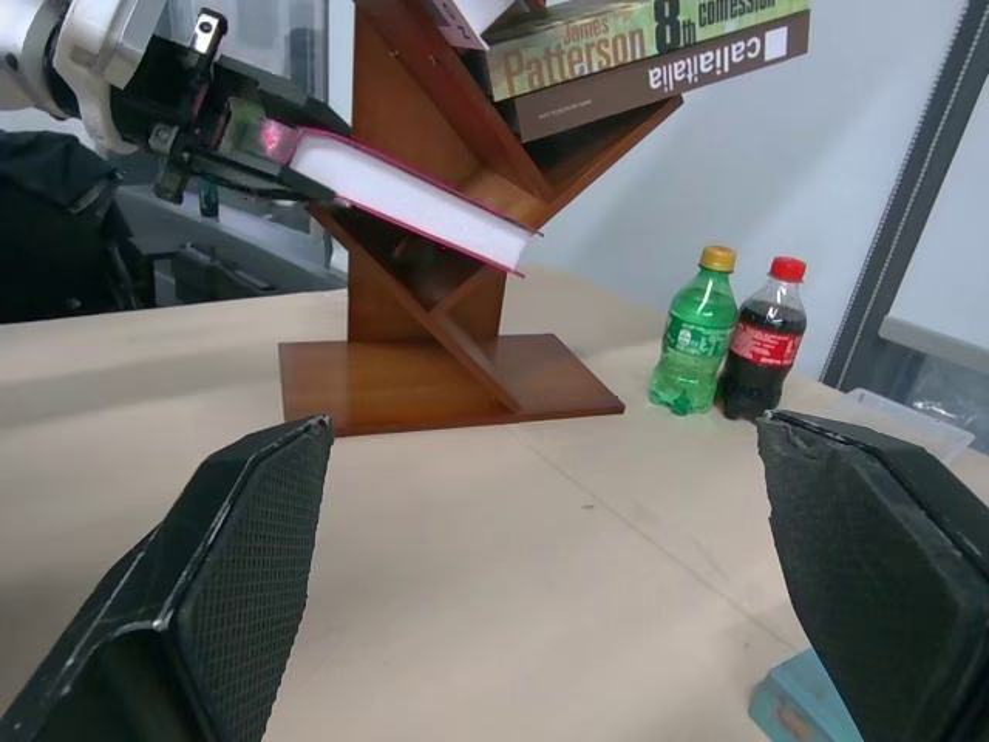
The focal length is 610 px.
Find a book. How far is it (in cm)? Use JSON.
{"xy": [564, 107], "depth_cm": 41.5}
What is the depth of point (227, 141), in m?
0.328
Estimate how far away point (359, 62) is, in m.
0.508
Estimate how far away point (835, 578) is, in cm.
7.8
